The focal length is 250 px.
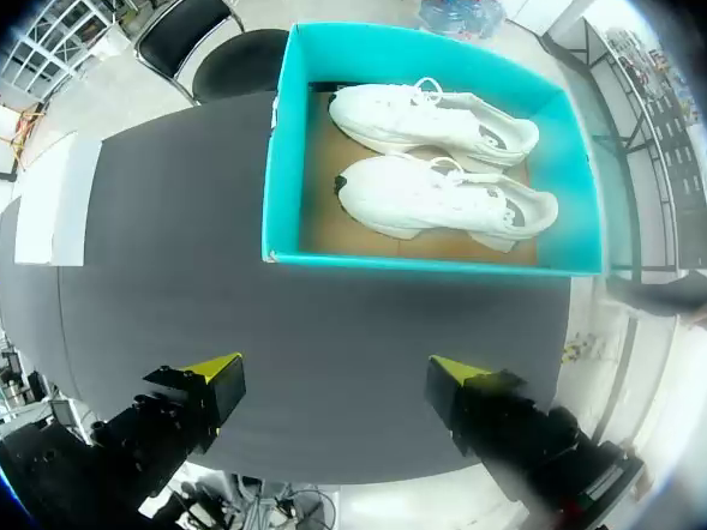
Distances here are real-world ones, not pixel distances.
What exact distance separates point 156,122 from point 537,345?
851 mm

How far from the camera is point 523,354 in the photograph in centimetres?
36.7

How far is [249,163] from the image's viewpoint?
337 millimetres

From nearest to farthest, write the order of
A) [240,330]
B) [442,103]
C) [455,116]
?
[455,116] → [442,103] → [240,330]

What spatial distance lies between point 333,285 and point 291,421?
233 millimetres

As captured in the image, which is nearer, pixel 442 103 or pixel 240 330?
pixel 442 103

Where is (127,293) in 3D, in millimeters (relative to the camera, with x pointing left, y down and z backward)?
(407, 50, -322)

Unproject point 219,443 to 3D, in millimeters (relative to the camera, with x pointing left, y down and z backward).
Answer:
(243, 332, -334)

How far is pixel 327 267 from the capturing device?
0.344 meters

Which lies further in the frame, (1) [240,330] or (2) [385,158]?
(1) [240,330]

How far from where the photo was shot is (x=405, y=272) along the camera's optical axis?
1.149 ft

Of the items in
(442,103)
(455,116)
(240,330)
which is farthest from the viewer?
(240,330)

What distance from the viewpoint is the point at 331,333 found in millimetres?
345

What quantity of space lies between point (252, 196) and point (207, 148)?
0.429 feet

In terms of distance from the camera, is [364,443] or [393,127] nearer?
[393,127]

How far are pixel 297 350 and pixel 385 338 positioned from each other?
0.128 meters

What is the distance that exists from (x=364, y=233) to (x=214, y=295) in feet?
0.780

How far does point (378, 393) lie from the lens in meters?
0.350

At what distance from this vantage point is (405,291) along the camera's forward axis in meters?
0.351

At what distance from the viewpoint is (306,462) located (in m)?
0.344

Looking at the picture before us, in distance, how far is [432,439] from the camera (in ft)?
1.175

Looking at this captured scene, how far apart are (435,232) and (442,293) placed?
0.089 metres

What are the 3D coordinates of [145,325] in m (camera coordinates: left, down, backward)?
(0.362, 0.106, -0.324)
